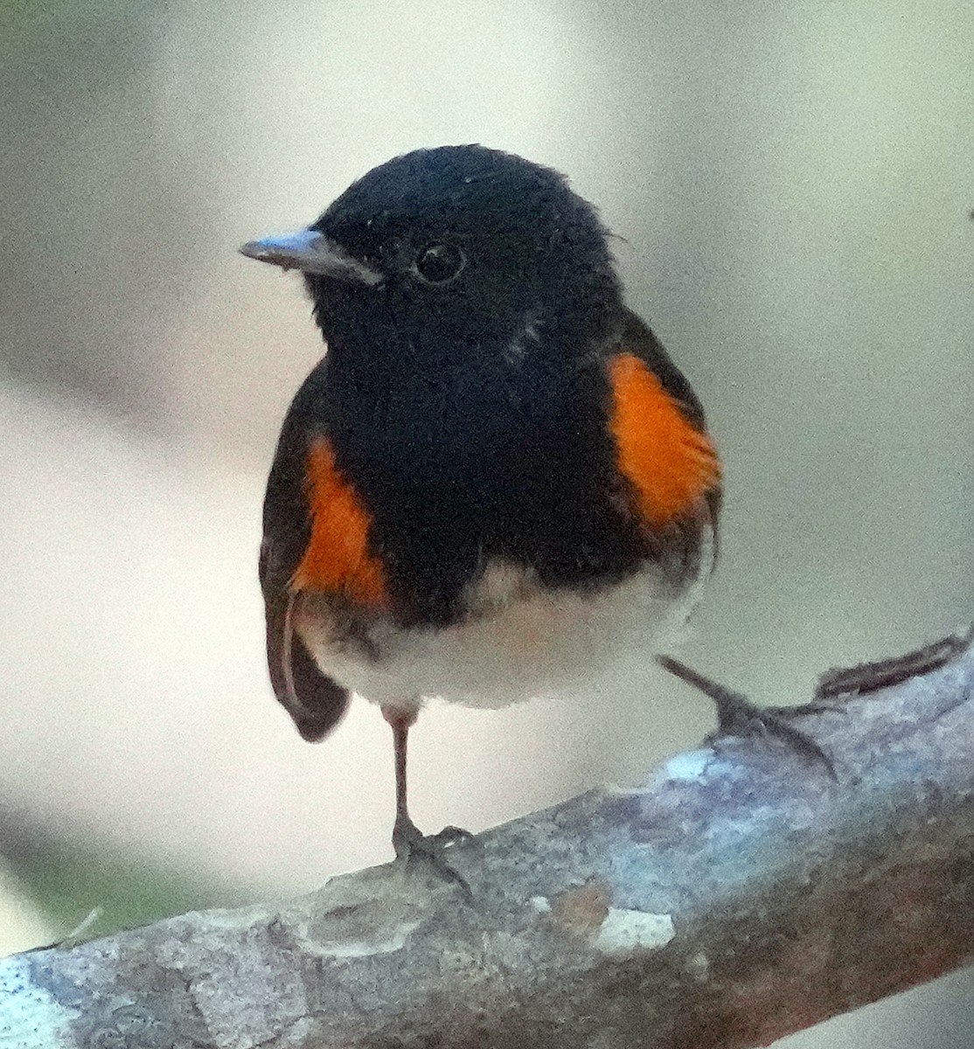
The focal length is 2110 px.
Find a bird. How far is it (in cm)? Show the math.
Location: (472, 453)
Edges: (446, 872), (488, 149)
Span in the image = sqrt((488 - 446)^2 + (872 - 149)^2) = 724 px
True span ≈ 8.0 cm
Distance = focal length * true span / span in the image = 2110 * 8.0 / 724 = 23.3 cm
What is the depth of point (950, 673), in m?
0.236
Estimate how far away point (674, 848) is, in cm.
22.4
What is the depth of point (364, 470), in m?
0.233
